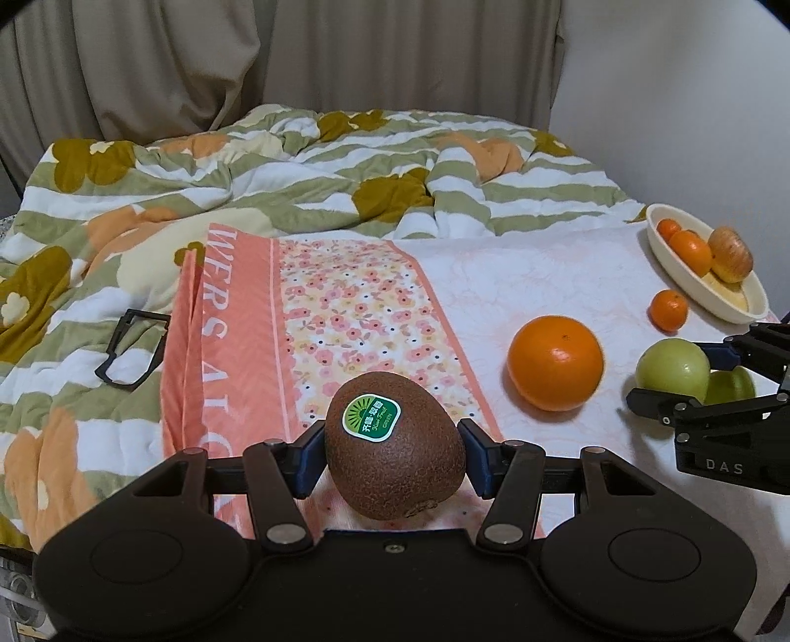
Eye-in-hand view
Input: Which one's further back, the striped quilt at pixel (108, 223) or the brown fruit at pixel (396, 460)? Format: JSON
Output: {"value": "striped quilt"}
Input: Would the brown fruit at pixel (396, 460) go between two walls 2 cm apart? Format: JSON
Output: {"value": false}
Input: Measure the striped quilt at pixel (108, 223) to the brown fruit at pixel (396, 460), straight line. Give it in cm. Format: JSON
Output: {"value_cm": 76.3}
